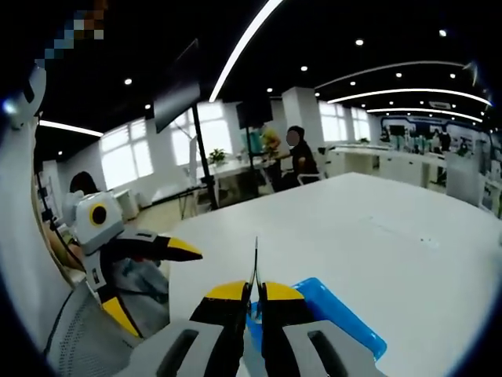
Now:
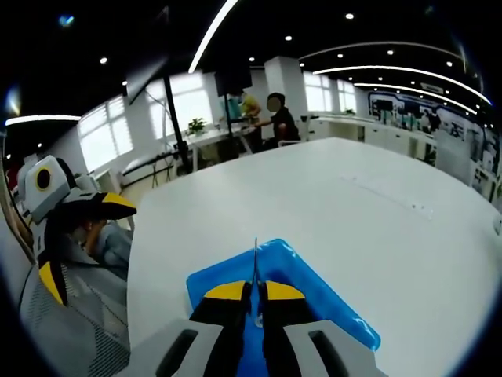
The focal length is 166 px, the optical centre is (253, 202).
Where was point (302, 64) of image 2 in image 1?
[317, 94]
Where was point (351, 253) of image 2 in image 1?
[365, 285]
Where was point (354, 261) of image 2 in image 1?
[367, 291]
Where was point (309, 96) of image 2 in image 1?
[325, 126]
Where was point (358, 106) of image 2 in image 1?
[371, 133]
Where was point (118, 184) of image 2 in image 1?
[136, 206]
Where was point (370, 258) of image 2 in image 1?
[380, 289]
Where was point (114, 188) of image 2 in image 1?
[133, 209]
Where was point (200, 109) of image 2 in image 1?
[221, 139]
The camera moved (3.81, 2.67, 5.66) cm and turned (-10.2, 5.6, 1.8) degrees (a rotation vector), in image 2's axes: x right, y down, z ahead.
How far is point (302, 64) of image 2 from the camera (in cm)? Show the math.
Same point in image 1: (317, 94)
Lens distortion: too large to triangulate
Depth by eye ~ 341.0 cm
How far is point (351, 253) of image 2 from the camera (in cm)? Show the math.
Same point in image 1: (365, 285)
Lens distortion: too large to triangulate
Depth by eye ~ 21.2 cm
